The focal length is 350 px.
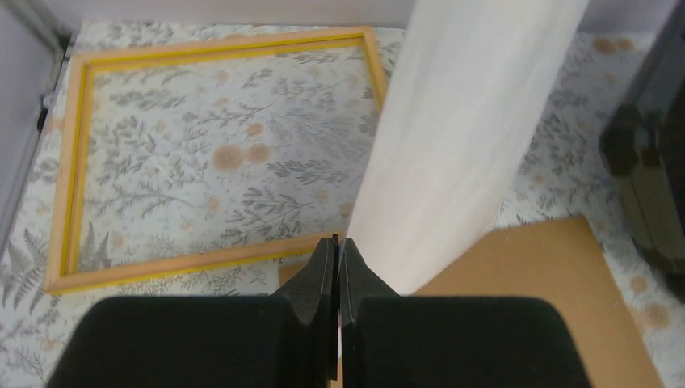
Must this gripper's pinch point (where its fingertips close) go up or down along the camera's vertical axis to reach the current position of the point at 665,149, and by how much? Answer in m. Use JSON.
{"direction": "up", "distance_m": 0.060}

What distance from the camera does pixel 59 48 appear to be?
21.09 inches

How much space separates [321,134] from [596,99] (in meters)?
0.437

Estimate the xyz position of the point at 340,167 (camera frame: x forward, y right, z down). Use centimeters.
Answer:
(46.6, -0.5, -4.0)

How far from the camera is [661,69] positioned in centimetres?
33.8

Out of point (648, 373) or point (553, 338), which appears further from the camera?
point (648, 373)

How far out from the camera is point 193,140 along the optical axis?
468 millimetres

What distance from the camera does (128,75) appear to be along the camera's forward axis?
1.646 ft

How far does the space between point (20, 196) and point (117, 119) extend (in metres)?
0.148

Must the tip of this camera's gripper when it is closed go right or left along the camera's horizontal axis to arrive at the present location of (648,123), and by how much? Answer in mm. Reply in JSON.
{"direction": "right", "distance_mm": 269}

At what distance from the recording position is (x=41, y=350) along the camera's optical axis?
0.364 m

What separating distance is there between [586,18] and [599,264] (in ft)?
1.376

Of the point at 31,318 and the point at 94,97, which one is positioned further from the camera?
the point at 94,97

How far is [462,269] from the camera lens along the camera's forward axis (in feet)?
1.381

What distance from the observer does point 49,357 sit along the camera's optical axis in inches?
14.24

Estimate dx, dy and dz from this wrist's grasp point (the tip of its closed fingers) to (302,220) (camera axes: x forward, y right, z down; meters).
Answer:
(0.285, -0.050, 0.009)

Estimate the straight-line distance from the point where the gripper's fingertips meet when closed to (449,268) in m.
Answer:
0.308

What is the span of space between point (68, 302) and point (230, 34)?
1.403 ft

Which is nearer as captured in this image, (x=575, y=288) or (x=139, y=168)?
(x=575, y=288)

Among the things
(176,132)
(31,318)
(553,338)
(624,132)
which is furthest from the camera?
(176,132)

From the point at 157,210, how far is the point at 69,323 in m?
0.149

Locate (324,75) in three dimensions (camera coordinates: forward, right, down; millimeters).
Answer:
(523, -30, -184)

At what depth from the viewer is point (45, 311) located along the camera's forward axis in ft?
1.241

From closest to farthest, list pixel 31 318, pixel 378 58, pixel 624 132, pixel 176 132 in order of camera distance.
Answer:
pixel 624 132
pixel 31 318
pixel 176 132
pixel 378 58

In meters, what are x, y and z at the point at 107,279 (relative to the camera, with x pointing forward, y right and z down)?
(0.377, -0.259, 0.089)

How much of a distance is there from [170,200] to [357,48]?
35.5 centimetres

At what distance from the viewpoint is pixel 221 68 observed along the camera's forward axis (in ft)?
1.692
